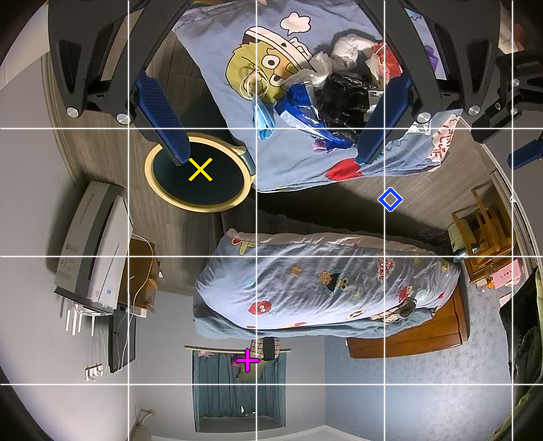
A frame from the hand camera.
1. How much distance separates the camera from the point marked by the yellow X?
599 mm.
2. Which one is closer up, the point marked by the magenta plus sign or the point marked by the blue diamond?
The point marked by the blue diamond.
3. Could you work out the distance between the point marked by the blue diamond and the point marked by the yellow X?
902 mm.
